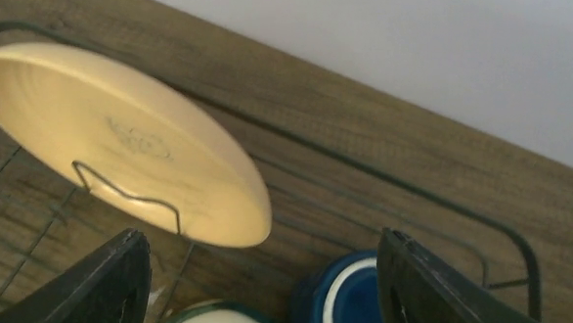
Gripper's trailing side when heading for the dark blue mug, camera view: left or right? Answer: left
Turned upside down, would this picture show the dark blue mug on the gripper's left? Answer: yes
